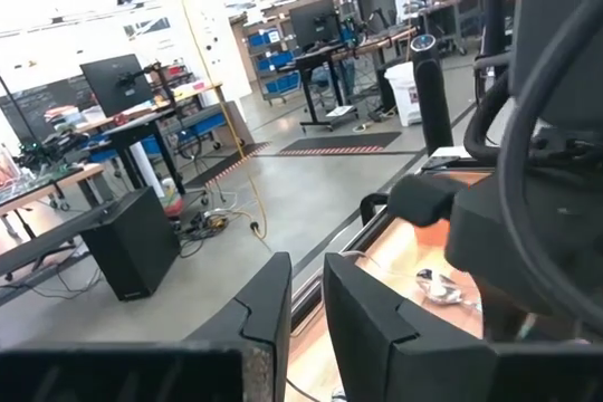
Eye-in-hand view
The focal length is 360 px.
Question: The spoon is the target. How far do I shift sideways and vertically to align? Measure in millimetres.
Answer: 194 millimeters right / 194 millimeters down

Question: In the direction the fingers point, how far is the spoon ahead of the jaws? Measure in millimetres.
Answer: 284 millimeters

